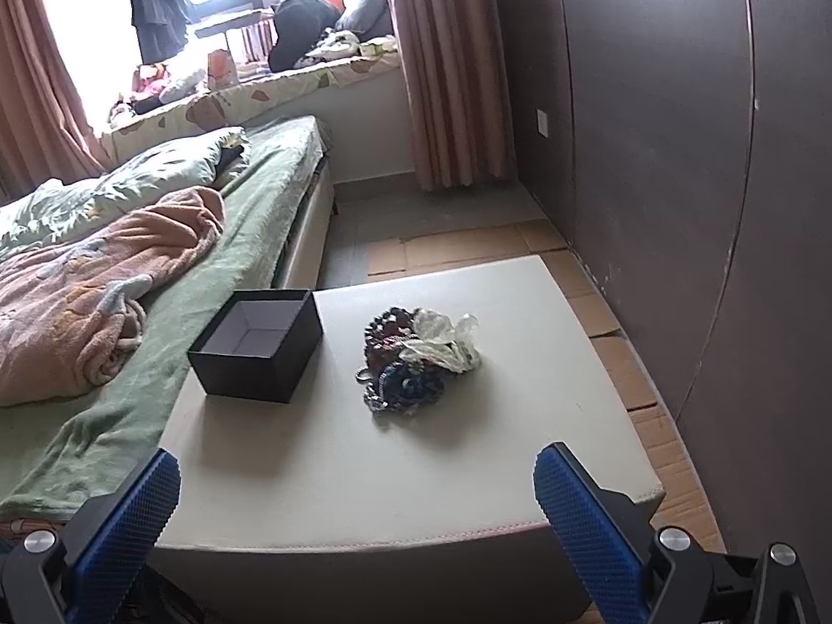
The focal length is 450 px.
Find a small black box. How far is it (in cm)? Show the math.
Location: (265, 324)
Opposite edges: (199, 335), (315, 349)
Apparent size = √((315 − 199)² + (349 − 335)²) = 117 px
True size ≈ 13.0 cm
Distance = focal length × true size ÷ apparent size = 450 × 13.0 ÷ 117 = 50.0 cm
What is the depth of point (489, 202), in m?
1.78
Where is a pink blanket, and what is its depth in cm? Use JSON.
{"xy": [54, 321], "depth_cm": 53.9}
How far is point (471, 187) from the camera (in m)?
1.94
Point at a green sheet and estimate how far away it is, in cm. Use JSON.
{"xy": [37, 458], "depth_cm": 43.5}
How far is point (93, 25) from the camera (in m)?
1.85
